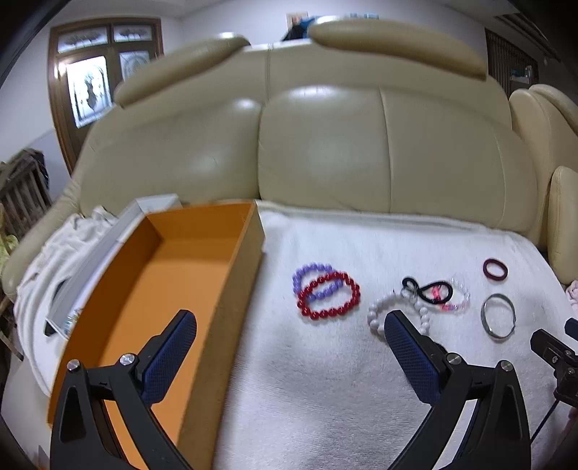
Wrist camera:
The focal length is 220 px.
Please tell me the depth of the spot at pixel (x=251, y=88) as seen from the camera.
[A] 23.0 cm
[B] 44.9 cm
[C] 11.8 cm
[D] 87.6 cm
[B]
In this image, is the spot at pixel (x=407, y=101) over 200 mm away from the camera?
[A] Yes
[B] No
[A]
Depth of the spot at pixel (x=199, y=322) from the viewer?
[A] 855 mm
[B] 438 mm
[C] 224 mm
[C]
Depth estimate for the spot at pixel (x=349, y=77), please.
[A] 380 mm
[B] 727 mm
[A]
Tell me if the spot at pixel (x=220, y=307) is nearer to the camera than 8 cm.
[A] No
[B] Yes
[A]
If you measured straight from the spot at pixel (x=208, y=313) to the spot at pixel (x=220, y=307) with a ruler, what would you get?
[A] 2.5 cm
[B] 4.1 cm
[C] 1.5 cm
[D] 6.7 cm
[D]
